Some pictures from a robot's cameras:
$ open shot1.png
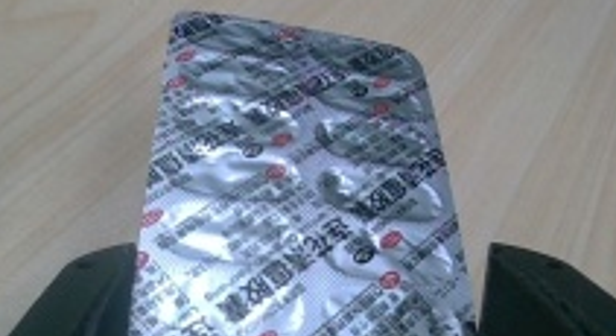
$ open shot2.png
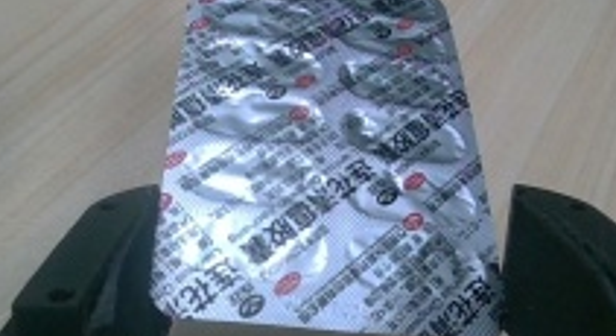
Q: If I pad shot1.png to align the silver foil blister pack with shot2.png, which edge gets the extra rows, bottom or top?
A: Bottom.
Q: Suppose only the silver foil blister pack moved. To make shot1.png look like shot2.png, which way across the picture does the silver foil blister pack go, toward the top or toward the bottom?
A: Toward the top.
